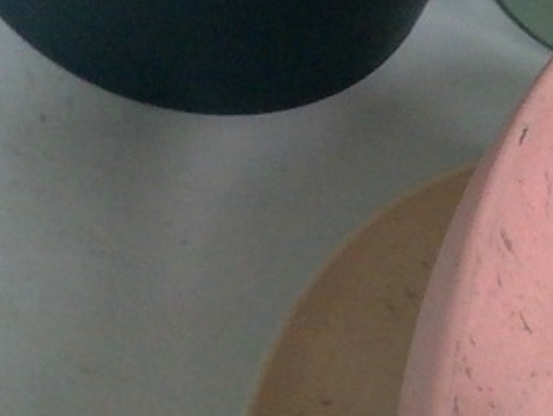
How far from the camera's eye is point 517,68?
0.29 meters

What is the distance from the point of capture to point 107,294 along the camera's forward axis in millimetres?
215

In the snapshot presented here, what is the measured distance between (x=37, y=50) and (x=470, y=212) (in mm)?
181

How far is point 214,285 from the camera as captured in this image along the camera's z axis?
22.2 centimetres

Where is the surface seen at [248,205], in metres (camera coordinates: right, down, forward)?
(-0.008, 0.000, 0.237)

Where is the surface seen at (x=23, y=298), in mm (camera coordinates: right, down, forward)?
(-64, 23, 209)

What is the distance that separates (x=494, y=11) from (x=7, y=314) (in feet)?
0.65

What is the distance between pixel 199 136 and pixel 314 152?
3.5 cm

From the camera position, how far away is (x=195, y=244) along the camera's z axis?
227 millimetres

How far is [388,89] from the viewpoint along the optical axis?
0.881 feet

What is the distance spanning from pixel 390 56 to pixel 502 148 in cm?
17.5

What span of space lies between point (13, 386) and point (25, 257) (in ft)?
0.11

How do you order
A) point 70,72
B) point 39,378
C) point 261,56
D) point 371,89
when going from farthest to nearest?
point 371,89, point 70,72, point 261,56, point 39,378

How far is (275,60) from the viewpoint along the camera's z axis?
224 mm

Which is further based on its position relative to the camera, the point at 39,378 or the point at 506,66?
the point at 506,66

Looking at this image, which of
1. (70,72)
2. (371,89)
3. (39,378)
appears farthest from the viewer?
(371,89)

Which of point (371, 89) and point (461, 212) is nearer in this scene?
point (461, 212)

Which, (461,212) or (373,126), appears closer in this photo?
(461,212)

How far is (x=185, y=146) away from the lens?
24.2 cm

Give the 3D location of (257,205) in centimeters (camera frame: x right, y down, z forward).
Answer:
(-0.5, 0.0, 23.8)

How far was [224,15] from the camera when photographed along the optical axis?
201 mm

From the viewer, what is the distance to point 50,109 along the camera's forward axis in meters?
0.24
